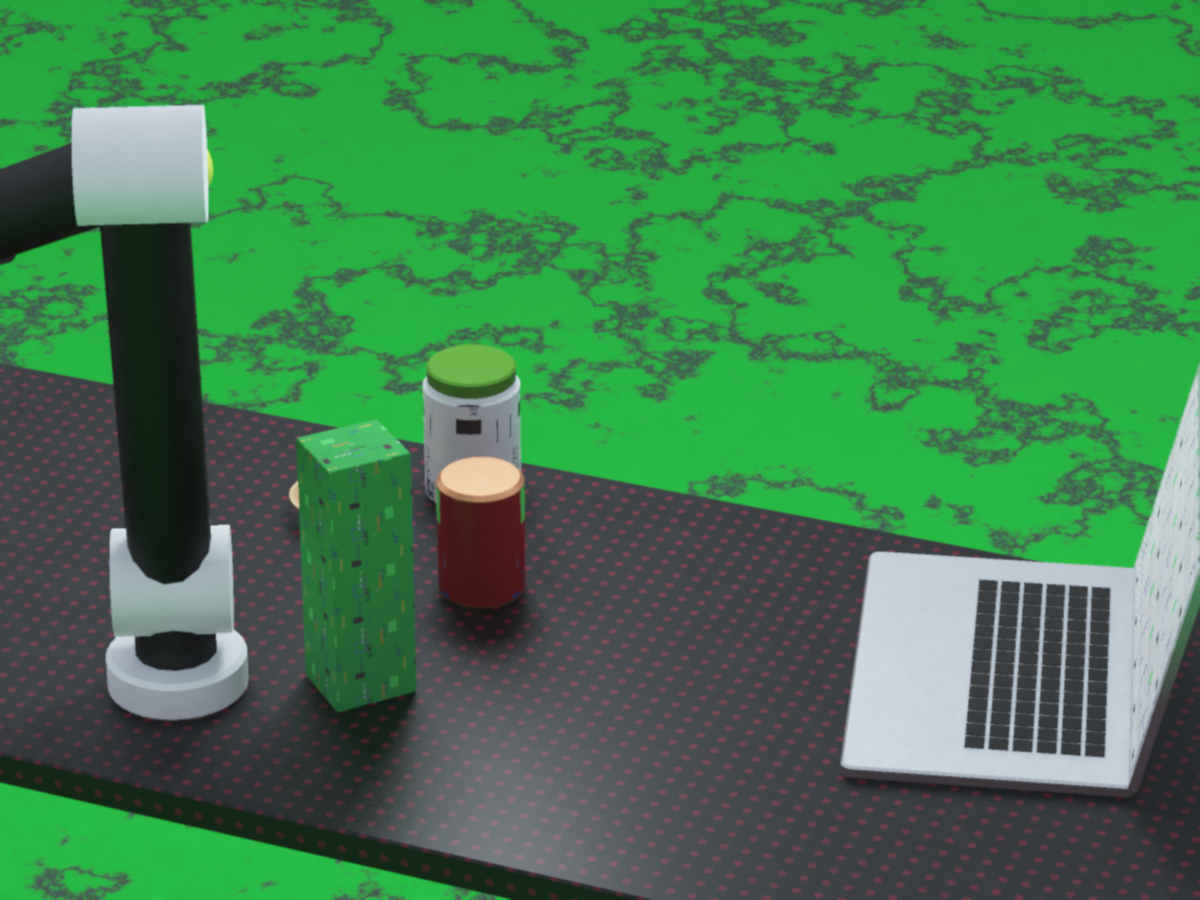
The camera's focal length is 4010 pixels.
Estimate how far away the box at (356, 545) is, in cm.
333.7
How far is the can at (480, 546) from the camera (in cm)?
337.3
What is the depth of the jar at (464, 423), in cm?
350.9
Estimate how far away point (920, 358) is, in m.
5.28
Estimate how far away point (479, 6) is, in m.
6.34
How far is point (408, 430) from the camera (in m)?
5.11
